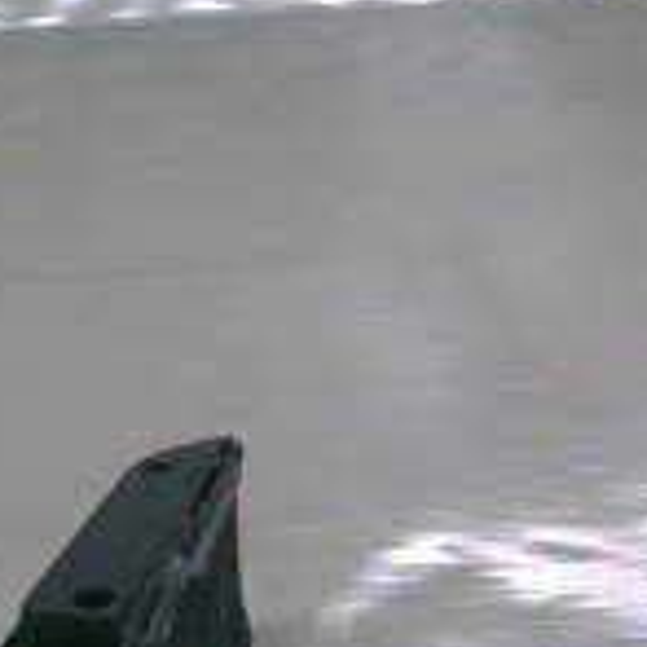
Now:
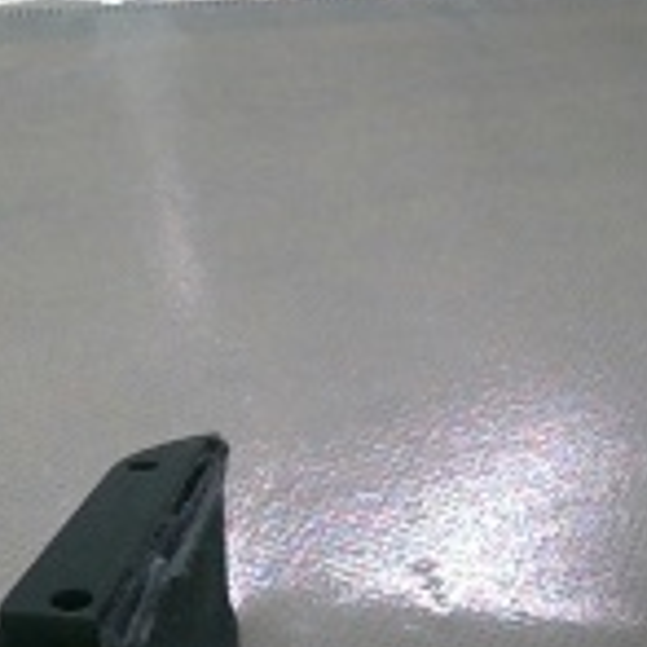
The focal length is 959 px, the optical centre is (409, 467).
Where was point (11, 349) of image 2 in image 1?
[623, 376]
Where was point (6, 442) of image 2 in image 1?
out of view
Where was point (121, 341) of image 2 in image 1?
out of view
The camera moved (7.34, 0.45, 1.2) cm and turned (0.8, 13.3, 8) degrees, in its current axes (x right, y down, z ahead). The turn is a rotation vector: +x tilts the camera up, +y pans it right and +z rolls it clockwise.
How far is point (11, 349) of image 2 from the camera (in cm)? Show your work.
Match in image 1: (623, 376)
Lens distortion: small
With the camera's turn undone = (623, 376) rotated by (-0.8, -13.3, -8) degrees = (384, 379)
Disparity in x = 384 − 11 = 373 px
Pixels from centre = 384 − 409 = -25 px
Depth = (focal length × move right − pixels from centre × move ahead) / disparity = (959 × 7.34 − (-25) × 1.2) / 373 = (7039.06 − (-30)) / 373 = 7069.06 / 373 = 19.0 cm
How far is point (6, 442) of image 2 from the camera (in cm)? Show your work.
Match in image 1: out of view, so can't triangulate
Depth by eye ≈ 16.6 cm
